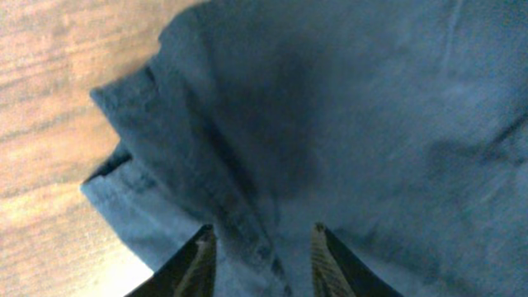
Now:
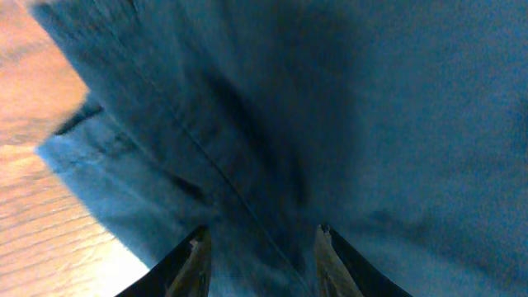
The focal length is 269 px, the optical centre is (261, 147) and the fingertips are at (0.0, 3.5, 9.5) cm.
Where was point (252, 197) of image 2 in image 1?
[240, 219]
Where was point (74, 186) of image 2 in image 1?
[107, 214]
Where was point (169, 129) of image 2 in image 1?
[181, 171]
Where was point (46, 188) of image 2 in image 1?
[82, 216]
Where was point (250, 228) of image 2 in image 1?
[240, 243]
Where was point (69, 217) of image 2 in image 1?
[99, 239]
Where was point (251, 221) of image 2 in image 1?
[240, 238]
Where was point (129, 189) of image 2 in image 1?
[148, 215]
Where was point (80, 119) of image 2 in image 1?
[115, 163]
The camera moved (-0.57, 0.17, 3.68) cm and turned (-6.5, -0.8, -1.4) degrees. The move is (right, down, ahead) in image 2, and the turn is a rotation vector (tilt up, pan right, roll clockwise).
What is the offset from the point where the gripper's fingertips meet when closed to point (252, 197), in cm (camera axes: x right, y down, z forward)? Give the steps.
In image 1: (240, 219)
Lens distortion: small
Corrected for the turn = (240, 219) rotated by (6.5, 0.8, 1.4) degrees = (243, 187)
Parallax in y = 187 − 197 = -10 px
Pixels from centre = 187 − 147 = 40 px
Depth = (focal length × move down − pixels from centre × move ahead) ÷ parallax = (269 × 0.17 − 40 × 3.68) ÷ (-10) = (45.73 − 147.2) ÷ (-10) = -101.47 ÷ (-10) = 10.1 cm
Right of the camera = (x − centre x) × depth ÷ focal length = (252 − 261) × 10.1 ÷ 269 = -0.3 cm
Down from the camera = (y − centre y) × depth ÷ focal length = (197 − 147) × 10.1 ÷ 269 = 1.9 cm
Offset = (right, down, depth) − fingertips = (-0.3, 1.9, 10.1) − (0.0, 3.5, 9.5) = (-0.3, -1.6, 0.6) cm
Would closing now pinch that exact spot? maybe
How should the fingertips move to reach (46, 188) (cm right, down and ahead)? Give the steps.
In image 1: (82, 216)
Lens distortion: small
Corrected for the turn = (82, 216) rotated by (6.5, 0.8, 1.4) degrees = (90, 180)
Parallax in x = 90 − 46 = 44 px
Pixels from centre = 90 − 261 = -171 px
Depth = (focal length × move right − pixels from centre × move ahead) ÷ parallax = (269 × (-0.57) − (-171) × 3.68) ÷ 44 = (-153.33 − (-629.28)) ÷ 44 = 475.95 ÷ 44 = 10.8 cm
Right of the camera ≈ -8.8 cm
Down from the camera ≈ 1.7 cm
Offset = (right, down, depth) − fingertips = (-8.8, 1.7, 10.8) − (0.0, 3.5, 9.5) = (-8.8, -1.8, 1.3) cm
Would closing now pinch that exact spot? no
